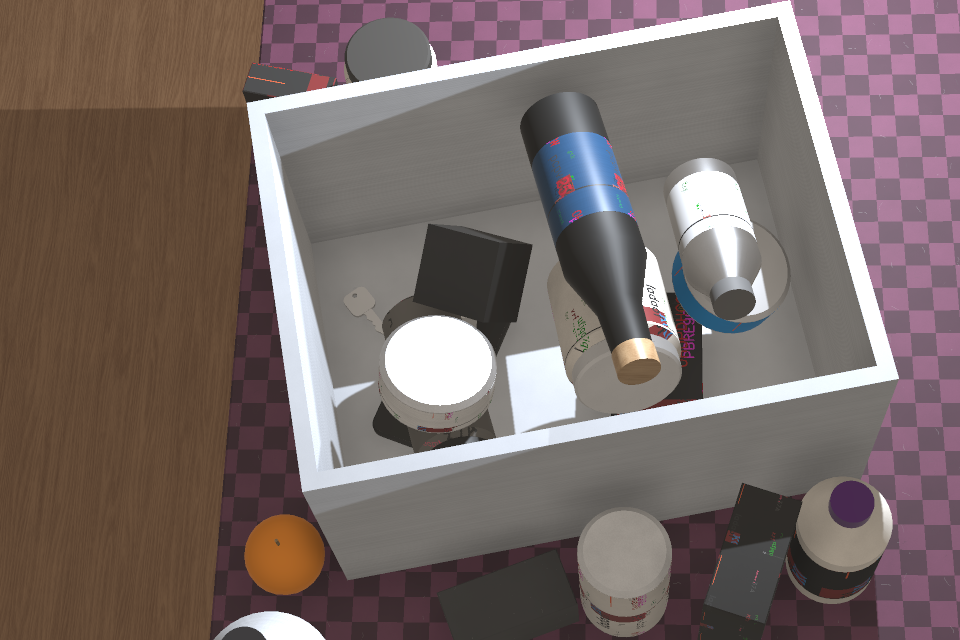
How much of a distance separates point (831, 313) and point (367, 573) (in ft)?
1.31

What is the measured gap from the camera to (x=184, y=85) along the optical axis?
2408 millimetres

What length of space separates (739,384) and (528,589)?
0.808ft

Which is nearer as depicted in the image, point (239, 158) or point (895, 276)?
point (895, 276)

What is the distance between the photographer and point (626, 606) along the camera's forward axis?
129.0 centimetres

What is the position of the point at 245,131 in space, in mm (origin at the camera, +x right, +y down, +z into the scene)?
(-303, -243, 2375)

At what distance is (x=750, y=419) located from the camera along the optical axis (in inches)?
48.58

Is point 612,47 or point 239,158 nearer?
point 612,47

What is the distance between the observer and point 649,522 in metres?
1.29

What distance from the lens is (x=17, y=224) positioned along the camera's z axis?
2.34 meters

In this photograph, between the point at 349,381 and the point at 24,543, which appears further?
the point at 24,543

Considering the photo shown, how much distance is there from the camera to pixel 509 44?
5.215 ft

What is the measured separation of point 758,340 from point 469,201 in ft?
0.85

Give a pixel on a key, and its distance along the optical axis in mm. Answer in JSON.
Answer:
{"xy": [363, 306], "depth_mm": 1495}

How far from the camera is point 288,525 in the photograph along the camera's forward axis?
4.519ft

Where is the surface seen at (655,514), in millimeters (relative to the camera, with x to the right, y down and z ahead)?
(133, 148, 1395)

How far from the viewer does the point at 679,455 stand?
1277 millimetres

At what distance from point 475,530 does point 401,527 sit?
65 mm
